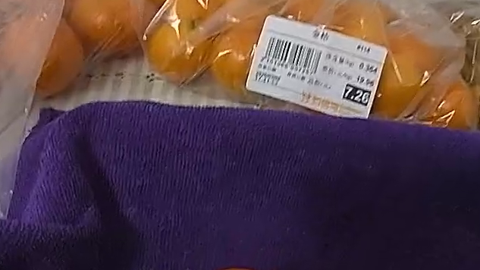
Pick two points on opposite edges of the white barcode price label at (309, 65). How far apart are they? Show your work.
Actual span ≈ 5.8 cm
Opposite edges: (252, 48), (378, 86)
Apparent span = √((378 - 252)² + (86 - 48)²) = 132 px
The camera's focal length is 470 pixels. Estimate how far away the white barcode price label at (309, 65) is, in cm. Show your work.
Distance = focal length × actual span / apparent span = 470 × 5.8 / 132 = 20.7 cm
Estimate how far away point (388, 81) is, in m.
0.200
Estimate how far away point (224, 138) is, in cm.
15.6
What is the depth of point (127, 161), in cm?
15.2
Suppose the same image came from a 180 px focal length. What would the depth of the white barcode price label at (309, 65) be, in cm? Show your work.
Distance = focal length × actual span / apparent span = 180 × 5.8 / 132 = 7.9 cm
